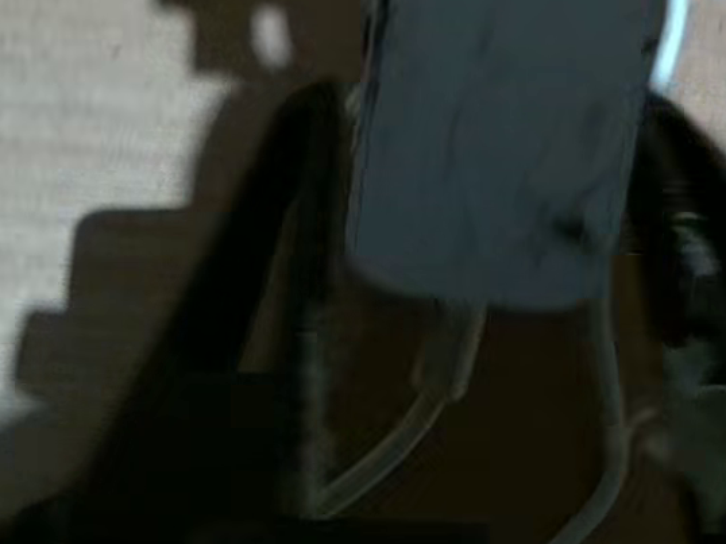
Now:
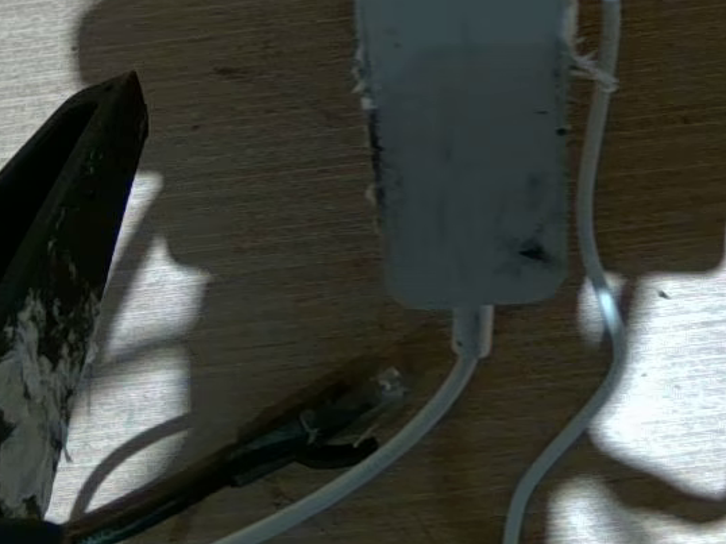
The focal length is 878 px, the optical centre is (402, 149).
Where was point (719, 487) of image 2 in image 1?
out of view
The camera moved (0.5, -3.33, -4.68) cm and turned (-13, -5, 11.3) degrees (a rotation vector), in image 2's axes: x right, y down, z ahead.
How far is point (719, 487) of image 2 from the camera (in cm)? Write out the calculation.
Same point in image 1: out of view, so can't triangulate
Estimated depth ≈ 19.2 cm
